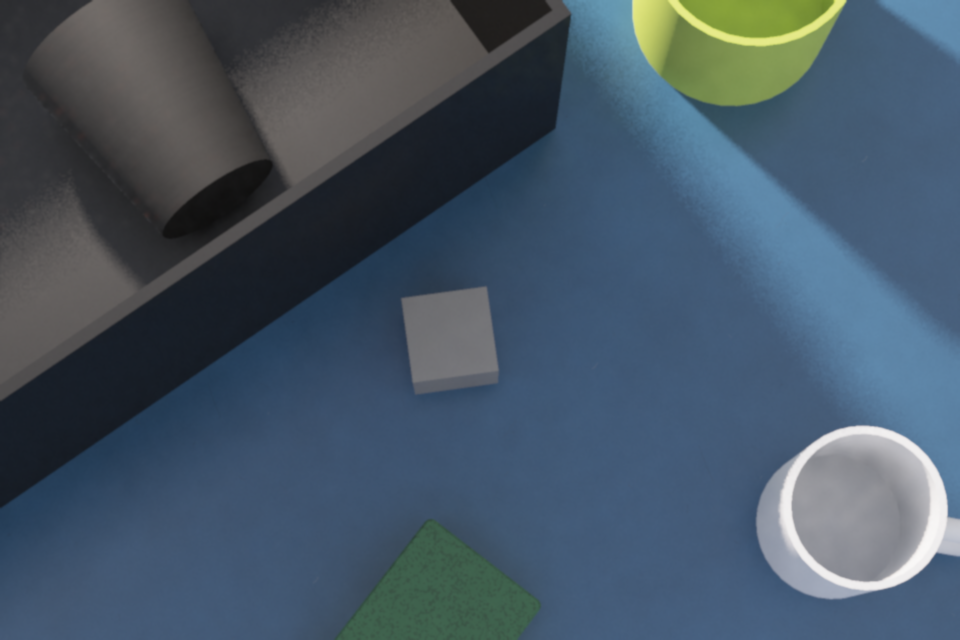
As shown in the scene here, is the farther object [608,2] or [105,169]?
[608,2]

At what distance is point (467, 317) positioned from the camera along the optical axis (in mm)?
930

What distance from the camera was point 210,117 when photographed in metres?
0.910

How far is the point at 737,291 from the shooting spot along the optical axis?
38.21 inches

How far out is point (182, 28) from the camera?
0.920m

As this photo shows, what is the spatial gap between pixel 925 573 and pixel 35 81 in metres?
0.450

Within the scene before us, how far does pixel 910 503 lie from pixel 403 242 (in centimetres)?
25.6

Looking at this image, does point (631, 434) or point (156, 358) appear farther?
point (631, 434)

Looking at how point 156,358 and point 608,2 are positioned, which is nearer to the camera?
point 156,358

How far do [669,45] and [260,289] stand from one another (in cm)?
21.3

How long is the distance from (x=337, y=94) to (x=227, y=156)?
3.66 inches

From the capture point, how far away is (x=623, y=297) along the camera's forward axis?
0.970 metres

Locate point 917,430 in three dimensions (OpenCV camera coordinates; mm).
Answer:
(198, 50, 960)

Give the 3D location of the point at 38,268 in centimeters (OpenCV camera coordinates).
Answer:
(-20.2, -2.4, 96.9)

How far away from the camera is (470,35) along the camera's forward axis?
3.242ft

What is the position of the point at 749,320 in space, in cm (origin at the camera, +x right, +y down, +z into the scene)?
(12.3, 0.0, 96.8)

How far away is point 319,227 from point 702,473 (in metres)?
0.218

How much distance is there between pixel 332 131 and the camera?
98.0 centimetres

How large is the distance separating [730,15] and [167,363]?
30.9 centimetres

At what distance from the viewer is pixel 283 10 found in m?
0.990

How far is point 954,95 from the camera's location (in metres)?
0.987
